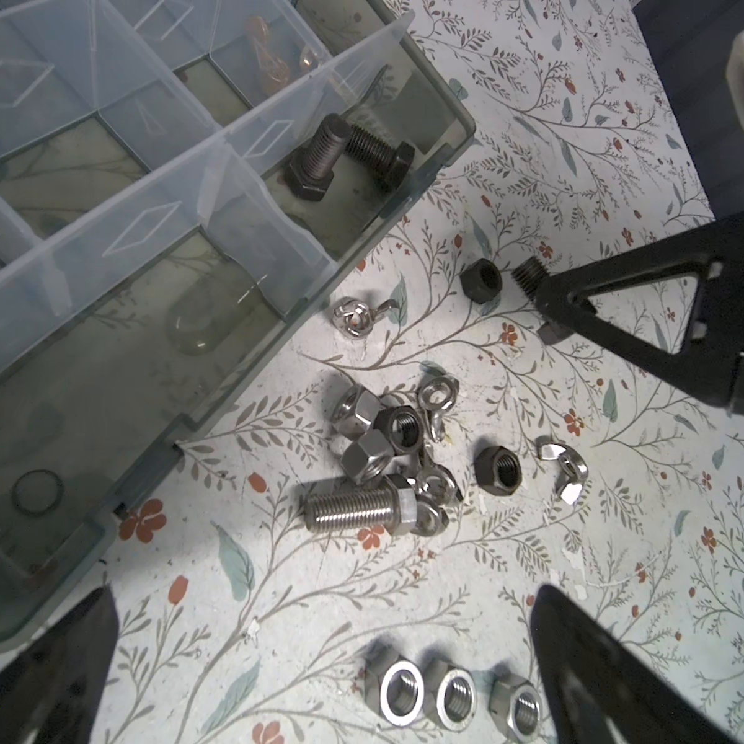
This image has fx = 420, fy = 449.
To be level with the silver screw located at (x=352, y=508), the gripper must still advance 7.7 centimeters.
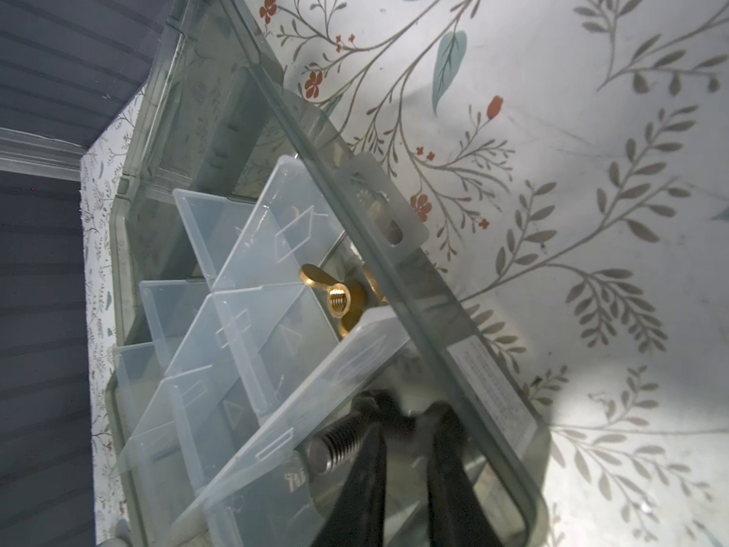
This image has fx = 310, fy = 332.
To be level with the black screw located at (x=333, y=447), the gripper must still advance 2.2 centimeters.
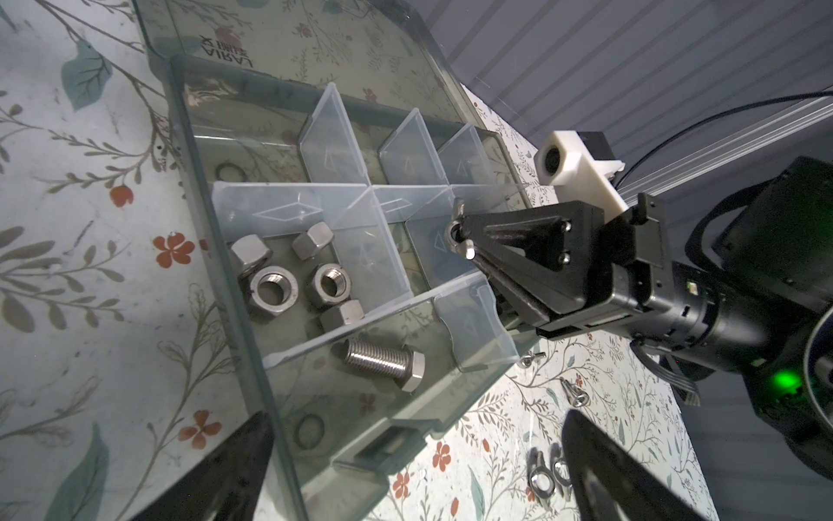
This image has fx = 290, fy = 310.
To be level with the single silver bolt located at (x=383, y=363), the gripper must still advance 6.7 centimeters.
